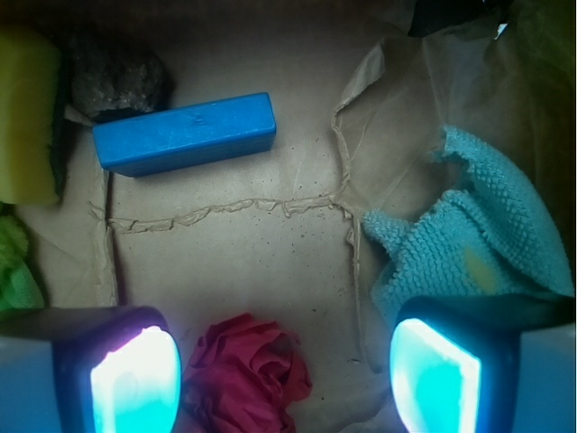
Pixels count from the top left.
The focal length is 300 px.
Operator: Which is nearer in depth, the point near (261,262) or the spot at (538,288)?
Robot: spot at (538,288)
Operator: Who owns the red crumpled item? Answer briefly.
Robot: Can't tell from the photo
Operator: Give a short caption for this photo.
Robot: Gripper above assorted objects on brown paper
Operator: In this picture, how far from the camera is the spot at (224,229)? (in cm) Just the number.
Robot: 12.8
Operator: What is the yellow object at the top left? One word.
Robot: Sponge
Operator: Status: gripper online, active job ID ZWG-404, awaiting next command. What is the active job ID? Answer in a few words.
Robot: ZWG-404
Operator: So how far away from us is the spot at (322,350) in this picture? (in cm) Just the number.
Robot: 13.1
